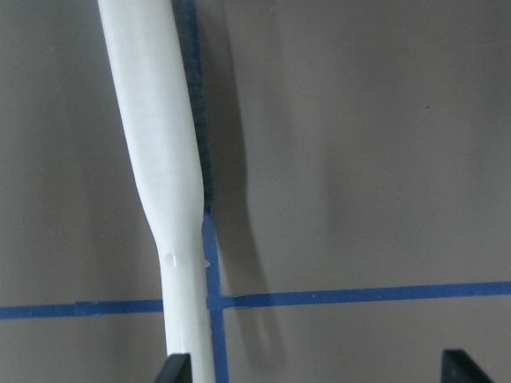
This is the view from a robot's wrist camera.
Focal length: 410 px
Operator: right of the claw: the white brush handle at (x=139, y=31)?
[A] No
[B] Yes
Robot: A
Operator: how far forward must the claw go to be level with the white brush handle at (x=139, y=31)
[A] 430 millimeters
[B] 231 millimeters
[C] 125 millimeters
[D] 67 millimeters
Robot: D
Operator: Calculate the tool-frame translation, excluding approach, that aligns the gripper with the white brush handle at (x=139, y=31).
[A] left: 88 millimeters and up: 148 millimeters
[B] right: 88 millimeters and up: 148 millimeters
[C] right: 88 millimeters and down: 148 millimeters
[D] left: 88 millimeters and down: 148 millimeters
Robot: A
